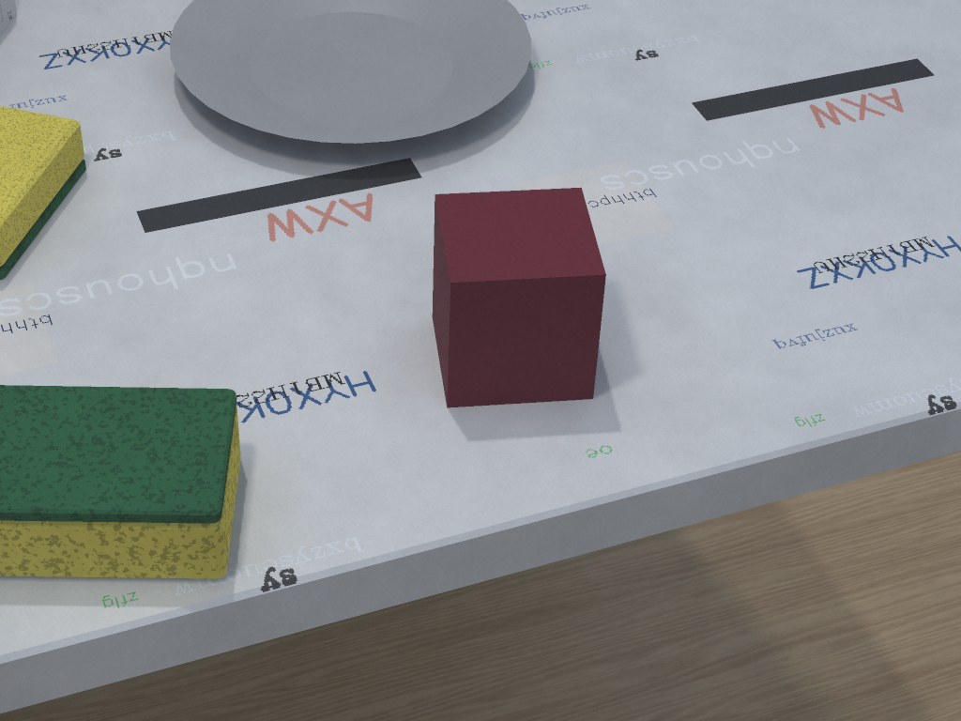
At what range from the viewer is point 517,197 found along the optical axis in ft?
2.330

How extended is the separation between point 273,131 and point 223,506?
249 mm

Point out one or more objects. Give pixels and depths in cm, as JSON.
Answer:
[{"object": "block", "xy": [516, 297], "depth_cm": 67.7}]

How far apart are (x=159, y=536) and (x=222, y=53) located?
33.9 centimetres

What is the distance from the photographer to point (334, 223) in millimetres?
799

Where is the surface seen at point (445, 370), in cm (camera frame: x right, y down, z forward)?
(-1.4, 0.4, 70.9)

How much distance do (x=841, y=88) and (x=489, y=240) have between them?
0.290m

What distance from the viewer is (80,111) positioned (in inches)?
33.84

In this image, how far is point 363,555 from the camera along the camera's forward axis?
650 millimetres

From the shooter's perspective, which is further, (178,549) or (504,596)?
(504,596)

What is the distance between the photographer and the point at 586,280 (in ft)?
2.216

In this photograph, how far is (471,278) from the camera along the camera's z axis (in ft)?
2.200

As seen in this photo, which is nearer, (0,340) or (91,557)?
(91,557)

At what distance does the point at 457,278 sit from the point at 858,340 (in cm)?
18.8

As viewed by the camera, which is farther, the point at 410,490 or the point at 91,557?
the point at 410,490

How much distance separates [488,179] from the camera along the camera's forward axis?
82.9 cm

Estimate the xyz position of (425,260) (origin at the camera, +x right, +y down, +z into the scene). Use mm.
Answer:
(-24, -44, 781)

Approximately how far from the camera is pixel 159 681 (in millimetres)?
1528
